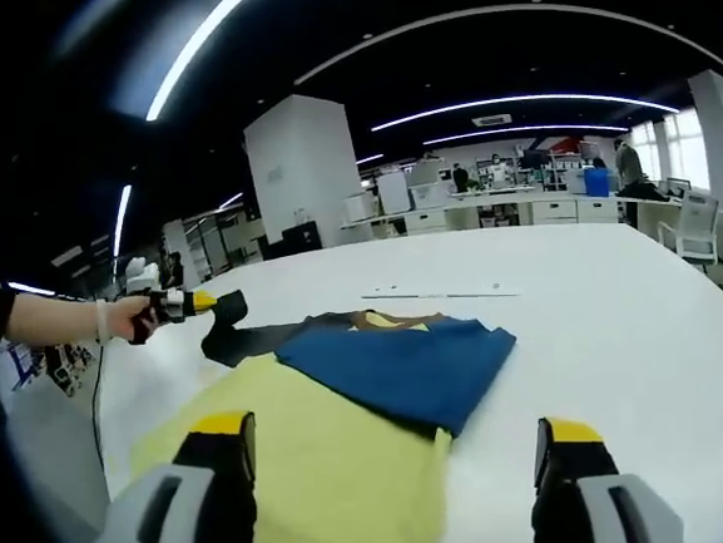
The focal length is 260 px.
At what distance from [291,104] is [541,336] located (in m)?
3.29

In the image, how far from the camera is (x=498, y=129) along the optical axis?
16.096ft

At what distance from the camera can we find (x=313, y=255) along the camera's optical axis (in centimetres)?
121.8

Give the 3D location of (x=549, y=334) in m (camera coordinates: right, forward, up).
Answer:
(0.211, 0.238, -0.068)

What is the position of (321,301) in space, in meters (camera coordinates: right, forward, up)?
(-0.086, 0.558, -0.063)

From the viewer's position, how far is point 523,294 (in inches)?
13.73

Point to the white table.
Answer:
(628, 312)

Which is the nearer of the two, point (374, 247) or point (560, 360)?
point (560, 360)

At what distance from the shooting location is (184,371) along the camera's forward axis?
0.38 meters

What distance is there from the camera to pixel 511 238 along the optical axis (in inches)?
26.85

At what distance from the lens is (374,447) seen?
0.566ft

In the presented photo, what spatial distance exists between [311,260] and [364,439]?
0.98m

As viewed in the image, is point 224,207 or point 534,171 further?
point 224,207

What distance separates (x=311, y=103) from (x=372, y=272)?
305.9 cm

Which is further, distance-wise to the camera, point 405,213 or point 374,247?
point 405,213

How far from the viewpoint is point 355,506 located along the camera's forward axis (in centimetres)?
12.3

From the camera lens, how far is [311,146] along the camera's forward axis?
2.79m

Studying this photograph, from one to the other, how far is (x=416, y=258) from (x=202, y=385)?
581 millimetres
